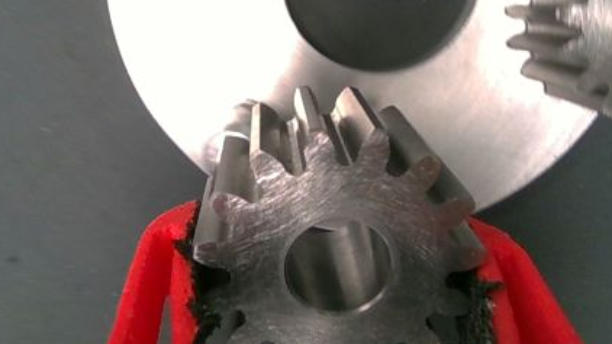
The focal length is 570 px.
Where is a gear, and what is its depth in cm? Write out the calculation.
Position in the image: (334, 216)
Endpoints: (205, 195), (444, 280)
Apparent size = √((444 - 205)² + (280 - 195)²) = 254 px
Physical size ≈ 3.6 cm
Distance from the camera = focal length · physical size / apparent size = 570 · 3.6 / 254 = 8.1 cm
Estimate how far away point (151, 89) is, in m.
0.142
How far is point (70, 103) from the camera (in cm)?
14.7
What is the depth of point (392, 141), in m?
0.087
